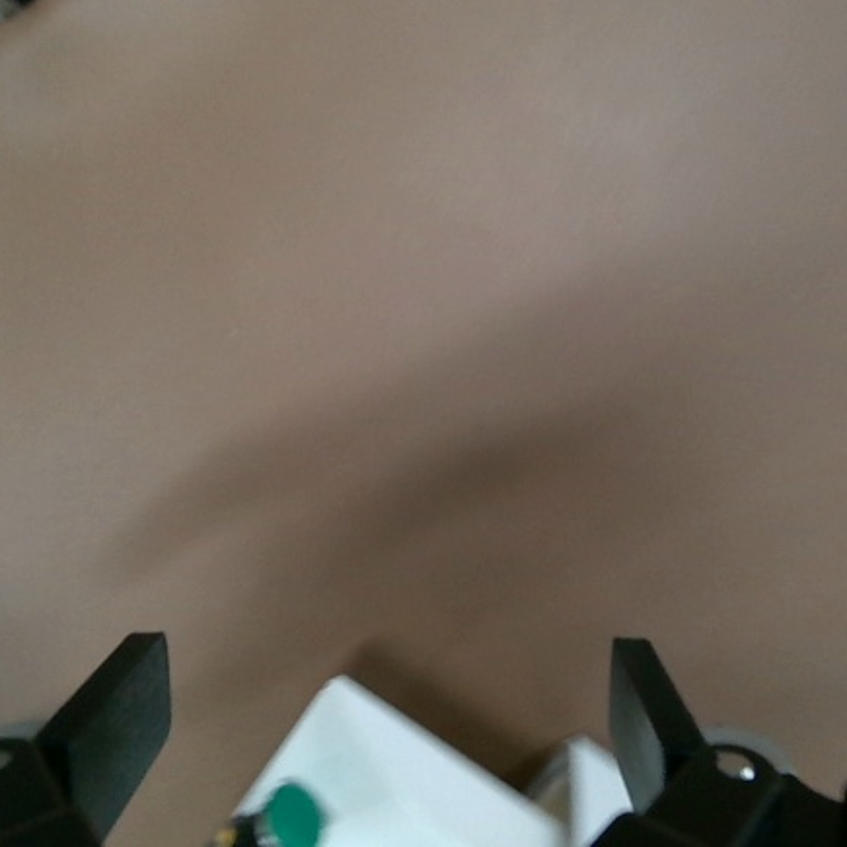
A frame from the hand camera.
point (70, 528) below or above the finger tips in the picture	above
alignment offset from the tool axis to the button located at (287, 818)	2.9 inches to the left, 8.1 inches down
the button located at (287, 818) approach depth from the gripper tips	8.7 inches
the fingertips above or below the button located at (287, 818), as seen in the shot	above
